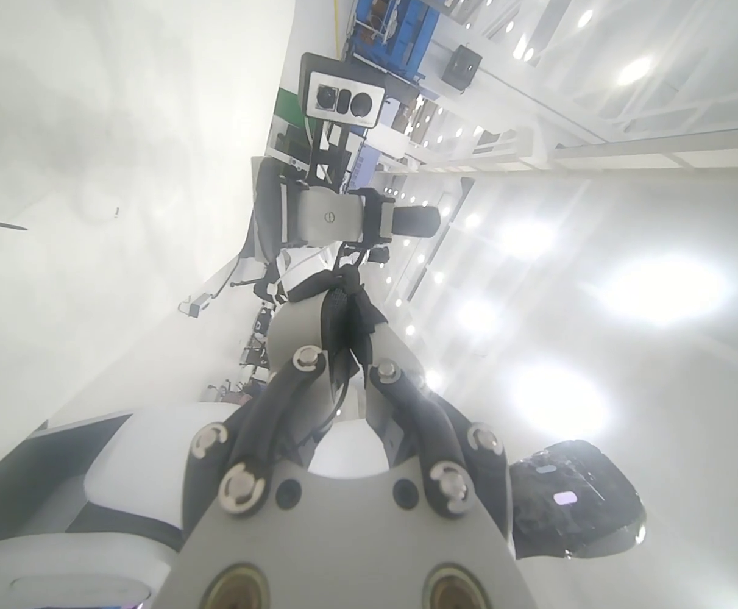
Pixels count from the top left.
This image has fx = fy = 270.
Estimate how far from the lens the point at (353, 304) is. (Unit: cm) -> 13.1cm.
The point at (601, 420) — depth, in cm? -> 343.4cm.
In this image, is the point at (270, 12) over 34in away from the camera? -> Nope.
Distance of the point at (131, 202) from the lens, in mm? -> 287mm.
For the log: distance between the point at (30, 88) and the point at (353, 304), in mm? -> 262mm.
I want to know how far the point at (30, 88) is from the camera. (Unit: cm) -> 16.4cm.
